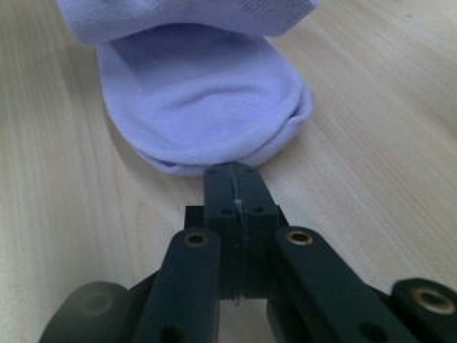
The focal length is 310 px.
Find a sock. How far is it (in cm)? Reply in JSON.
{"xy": [206, 93], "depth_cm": 12.9}
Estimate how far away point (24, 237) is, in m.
0.116
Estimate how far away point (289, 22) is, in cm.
12.3
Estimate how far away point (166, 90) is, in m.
0.132
